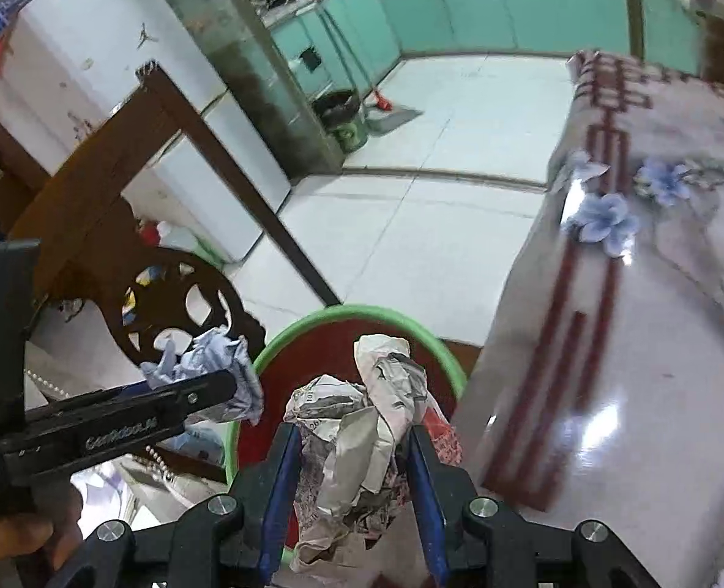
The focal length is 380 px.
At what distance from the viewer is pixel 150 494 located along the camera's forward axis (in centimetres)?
60.5

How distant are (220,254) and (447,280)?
96.6 centimetres

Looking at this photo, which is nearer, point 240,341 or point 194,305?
point 240,341

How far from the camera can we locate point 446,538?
67 millimetres

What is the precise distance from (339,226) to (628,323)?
4.437ft

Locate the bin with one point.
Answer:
(298, 377)

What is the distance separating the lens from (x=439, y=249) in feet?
4.09

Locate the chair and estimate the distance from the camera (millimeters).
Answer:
(164, 267), 410 millimeters

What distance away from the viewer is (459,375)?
0.29 m

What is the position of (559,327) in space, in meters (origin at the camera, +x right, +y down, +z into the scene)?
(0.123, 0.018, 0.213)

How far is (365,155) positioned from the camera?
1726 millimetres

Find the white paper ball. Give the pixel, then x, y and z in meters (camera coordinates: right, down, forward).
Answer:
[219,364], at (-0.087, 0.042, 0.216)

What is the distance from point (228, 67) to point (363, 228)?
3.093 feet

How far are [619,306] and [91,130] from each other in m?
1.53

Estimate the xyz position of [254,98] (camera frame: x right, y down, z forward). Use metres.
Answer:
(-0.467, -0.892, 1.487)

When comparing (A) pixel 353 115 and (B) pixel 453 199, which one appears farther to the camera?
(A) pixel 353 115

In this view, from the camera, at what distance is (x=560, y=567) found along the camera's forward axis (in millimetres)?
57

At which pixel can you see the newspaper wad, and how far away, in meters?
(366, 444), 0.108 meters

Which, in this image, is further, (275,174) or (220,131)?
(275,174)

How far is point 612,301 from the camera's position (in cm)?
20.7

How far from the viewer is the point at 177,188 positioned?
1.24 m
